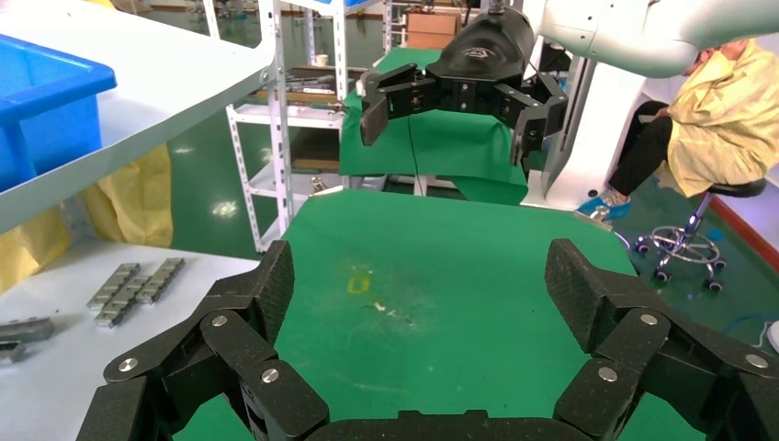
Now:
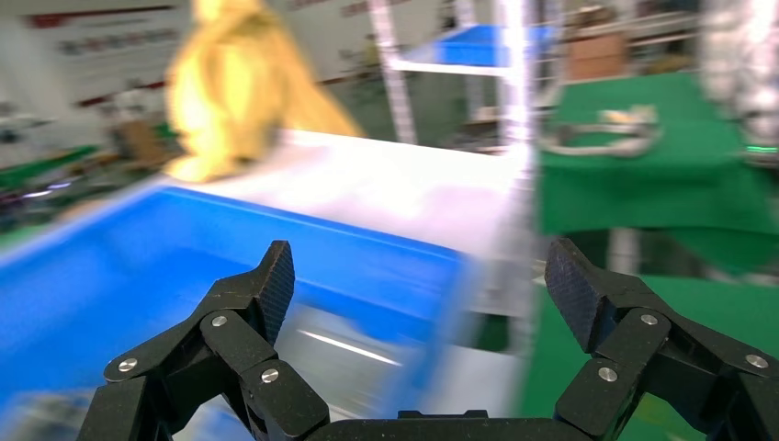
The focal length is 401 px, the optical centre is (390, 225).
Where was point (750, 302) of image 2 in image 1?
[459, 211]
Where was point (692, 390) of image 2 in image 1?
on the gripper
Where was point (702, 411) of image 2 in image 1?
on the gripper
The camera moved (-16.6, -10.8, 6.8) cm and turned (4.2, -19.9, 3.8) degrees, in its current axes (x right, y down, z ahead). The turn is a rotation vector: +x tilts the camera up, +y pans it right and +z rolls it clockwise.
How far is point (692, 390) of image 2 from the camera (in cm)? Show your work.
In image 1: it moves with the camera, so can't triangulate
Depth by eye ≈ 9.7 cm
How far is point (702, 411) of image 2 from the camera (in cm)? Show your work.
In image 1: it moves with the camera, so can't triangulate
Depth by eye ≈ 9.7 cm
